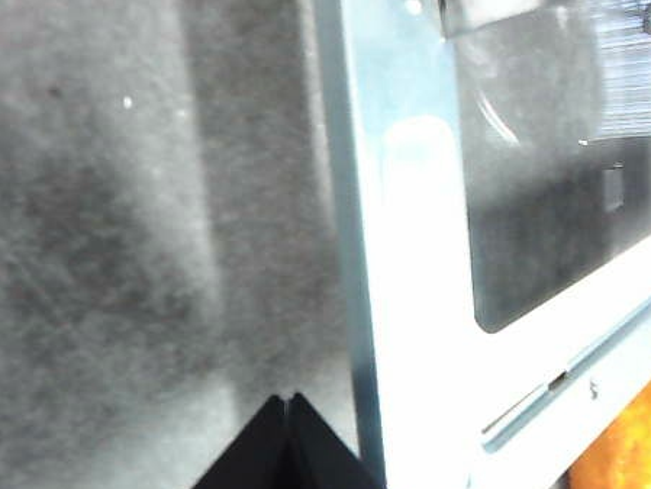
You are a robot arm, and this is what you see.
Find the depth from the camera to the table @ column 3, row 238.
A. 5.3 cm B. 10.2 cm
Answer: B
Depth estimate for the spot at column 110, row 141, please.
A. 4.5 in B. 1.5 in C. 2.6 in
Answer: A
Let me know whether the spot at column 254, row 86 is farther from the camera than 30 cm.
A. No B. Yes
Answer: A
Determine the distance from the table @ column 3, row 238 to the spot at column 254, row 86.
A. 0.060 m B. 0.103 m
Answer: A
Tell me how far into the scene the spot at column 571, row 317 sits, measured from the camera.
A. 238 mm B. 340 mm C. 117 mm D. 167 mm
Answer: D
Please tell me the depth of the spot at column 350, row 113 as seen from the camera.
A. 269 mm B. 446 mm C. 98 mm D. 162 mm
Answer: C
